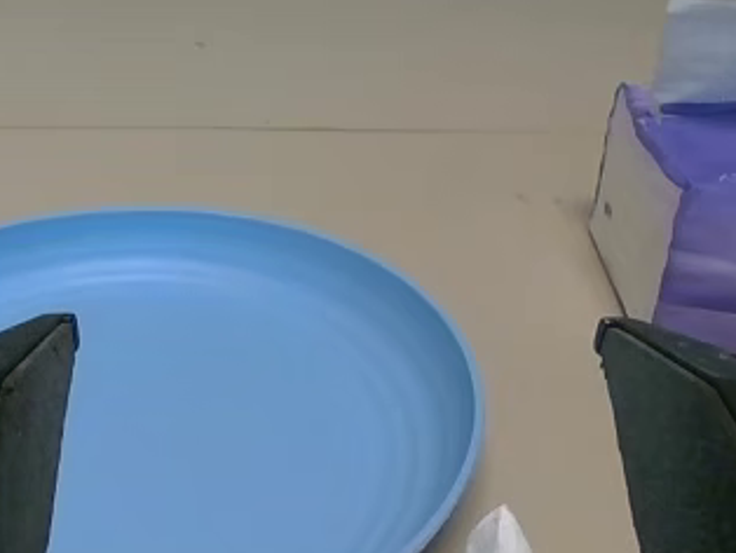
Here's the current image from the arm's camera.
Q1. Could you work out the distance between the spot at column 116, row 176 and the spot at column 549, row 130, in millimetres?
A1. The segment joining the spot at column 116, row 176 and the spot at column 549, row 130 has a length of 215 millimetres.

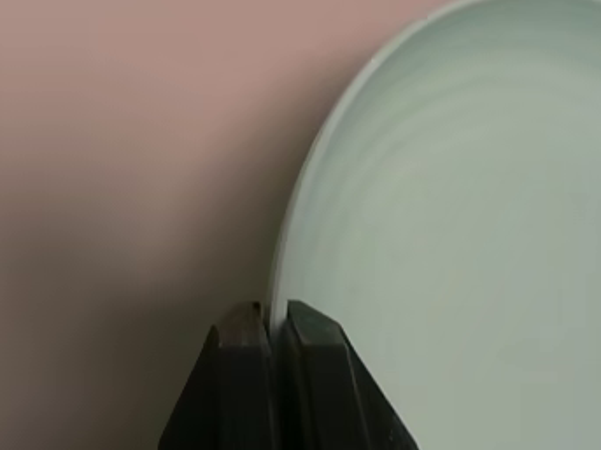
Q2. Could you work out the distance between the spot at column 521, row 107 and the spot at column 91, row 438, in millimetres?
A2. The segment joining the spot at column 521, row 107 and the spot at column 91, row 438 has a length of 135 millimetres.

